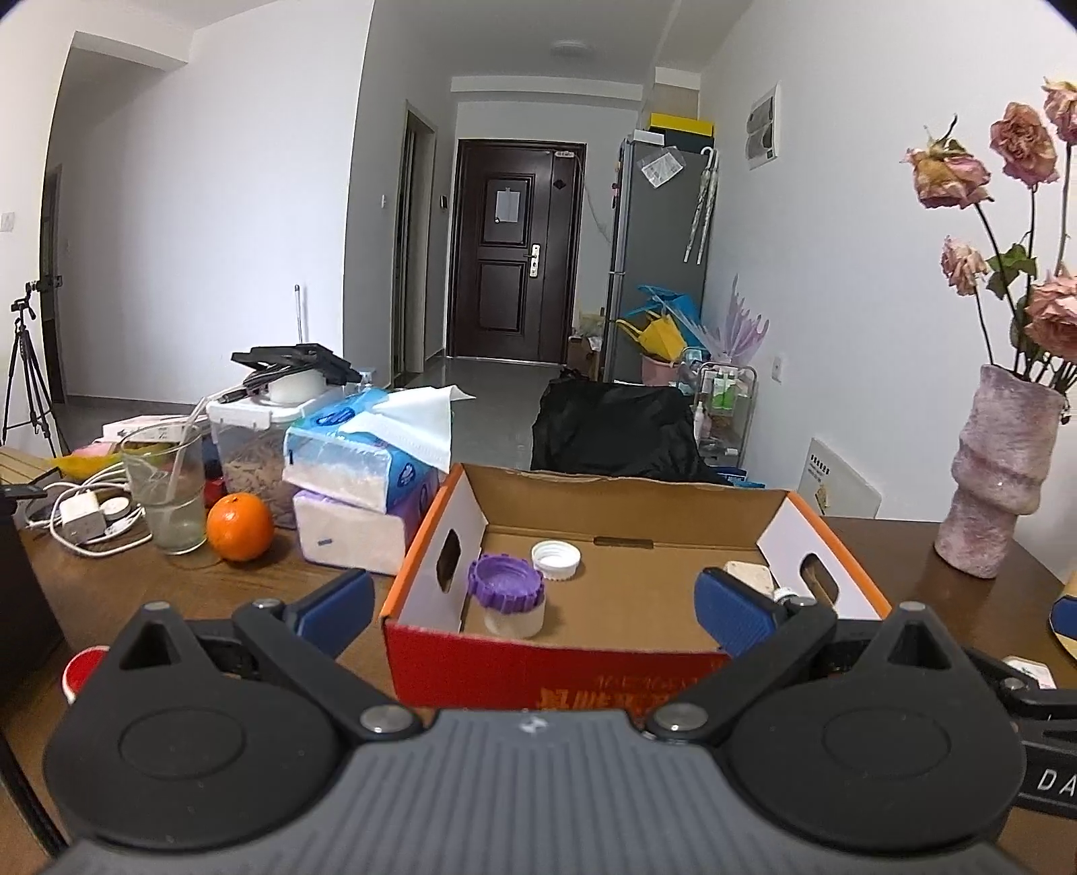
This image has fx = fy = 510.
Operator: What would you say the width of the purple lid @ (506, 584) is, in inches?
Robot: 2.1 inches
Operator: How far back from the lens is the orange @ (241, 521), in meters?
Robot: 0.382 meters
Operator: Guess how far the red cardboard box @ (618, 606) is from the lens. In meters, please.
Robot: 0.399 meters
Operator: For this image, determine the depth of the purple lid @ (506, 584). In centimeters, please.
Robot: 34.7 centimeters
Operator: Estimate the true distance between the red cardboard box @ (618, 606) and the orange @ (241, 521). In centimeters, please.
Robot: 33.2 centimeters
